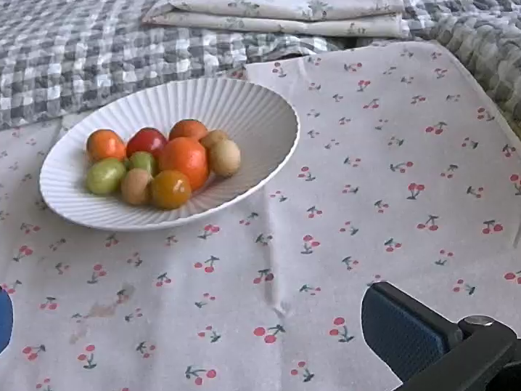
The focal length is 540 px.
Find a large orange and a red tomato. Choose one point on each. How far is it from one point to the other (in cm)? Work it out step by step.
Large orange: at (185, 155), depth ≈ 40.9 cm
Red tomato: at (149, 139), depth ≈ 44.7 cm
Gap across the image ≈ 3.3 cm
Depth gap = 44.7 - 40.9 = 3.8 cm
Distance = √(gap across the image² + depth gap²) = √(3.3² + 3.8²) = 5.0 cm
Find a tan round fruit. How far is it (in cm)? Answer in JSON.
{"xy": [225, 152], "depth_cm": 41.0}
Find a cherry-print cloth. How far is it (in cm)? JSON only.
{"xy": [225, 323], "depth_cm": 31.1}
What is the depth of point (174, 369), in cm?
29.0
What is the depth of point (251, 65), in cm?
53.9
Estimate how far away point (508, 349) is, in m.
0.072
